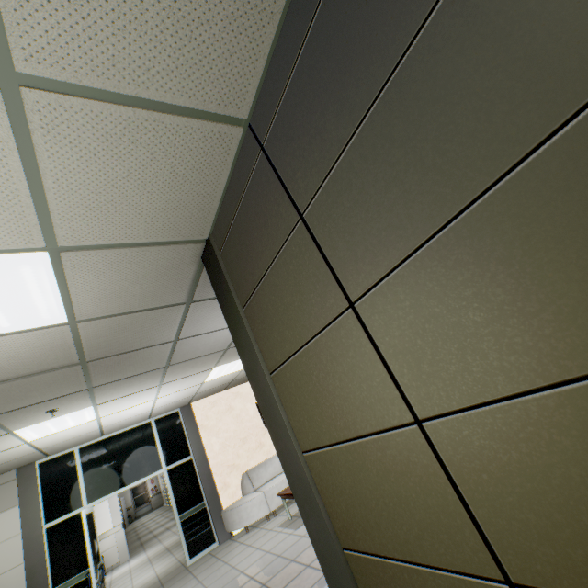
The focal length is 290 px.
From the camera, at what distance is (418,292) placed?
0.99 m

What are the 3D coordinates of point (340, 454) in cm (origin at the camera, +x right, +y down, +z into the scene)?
(23, 80, 147)

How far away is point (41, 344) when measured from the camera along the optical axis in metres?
2.62

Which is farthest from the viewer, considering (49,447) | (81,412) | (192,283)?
(49,447)

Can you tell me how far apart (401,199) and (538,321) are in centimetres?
53

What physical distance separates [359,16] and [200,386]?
7.11 meters

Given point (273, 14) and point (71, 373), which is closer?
point (273, 14)

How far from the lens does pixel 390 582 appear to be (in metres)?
1.33

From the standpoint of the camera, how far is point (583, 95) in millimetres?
619

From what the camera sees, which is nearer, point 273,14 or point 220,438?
point 273,14

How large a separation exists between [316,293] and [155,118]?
1.14 meters

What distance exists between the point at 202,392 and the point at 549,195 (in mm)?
8017

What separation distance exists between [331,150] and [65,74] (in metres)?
1.07

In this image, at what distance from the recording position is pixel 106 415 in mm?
5586

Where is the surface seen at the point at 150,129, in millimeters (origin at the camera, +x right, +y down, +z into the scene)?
(-704, -807, 1439)

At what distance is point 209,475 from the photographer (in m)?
7.46

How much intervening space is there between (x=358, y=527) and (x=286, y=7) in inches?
94.9

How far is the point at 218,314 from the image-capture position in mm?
3727

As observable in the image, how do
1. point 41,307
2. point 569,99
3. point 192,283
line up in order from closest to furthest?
point 569,99, point 41,307, point 192,283

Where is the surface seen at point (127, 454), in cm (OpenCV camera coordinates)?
(-399, 384, 704)

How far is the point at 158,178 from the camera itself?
169 centimetres

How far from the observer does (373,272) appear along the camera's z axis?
113cm

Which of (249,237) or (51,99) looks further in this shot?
(249,237)
